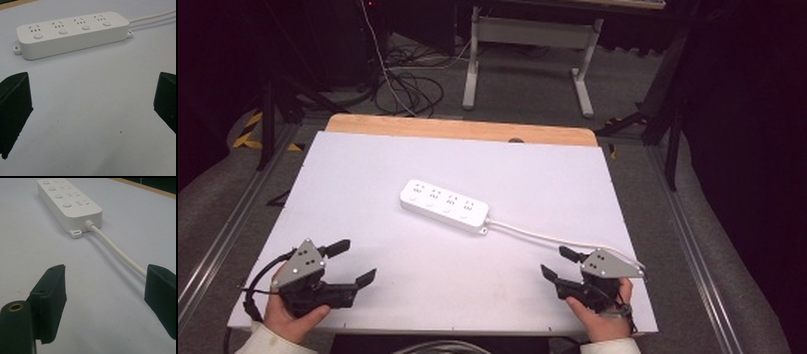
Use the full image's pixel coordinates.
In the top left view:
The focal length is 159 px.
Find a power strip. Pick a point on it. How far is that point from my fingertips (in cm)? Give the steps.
Where the fingertips would meet: at (96, 97), depth ≈ 11.2 cm
Power strip: at (73, 34), depth ≈ 26.3 cm
Ahead = object depth - fingertip depth = 26.3 - 11.2 = 15.1 cm
Right of the fingertips ≈ -2.3 cm
Down from the fingertips ≈ -9.4 cm
Straight-line distance = √(ahead² + right² + down²) = √(15.1² + (-2.3)² + (-9.4)²) = 17.9 cm
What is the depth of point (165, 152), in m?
0.157
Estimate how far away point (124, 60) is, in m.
0.266
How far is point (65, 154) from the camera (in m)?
0.155
